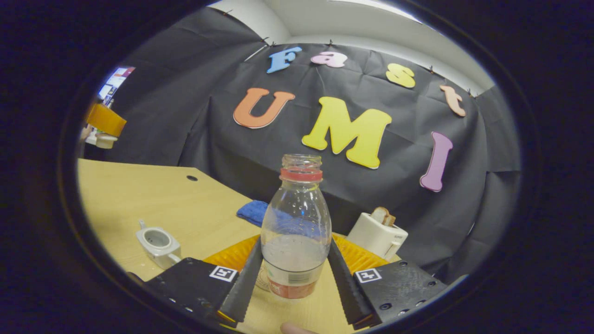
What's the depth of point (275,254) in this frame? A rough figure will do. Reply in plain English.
Its depth is about 102 millimetres.
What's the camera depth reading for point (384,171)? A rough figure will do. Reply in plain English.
Approximately 568 millimetres.
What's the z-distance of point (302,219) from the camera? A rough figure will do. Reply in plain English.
About 105 millimetres from the camera.
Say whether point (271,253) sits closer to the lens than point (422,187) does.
yes
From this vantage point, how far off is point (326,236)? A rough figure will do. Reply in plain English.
It's roughly 108 millimetres from the lens.
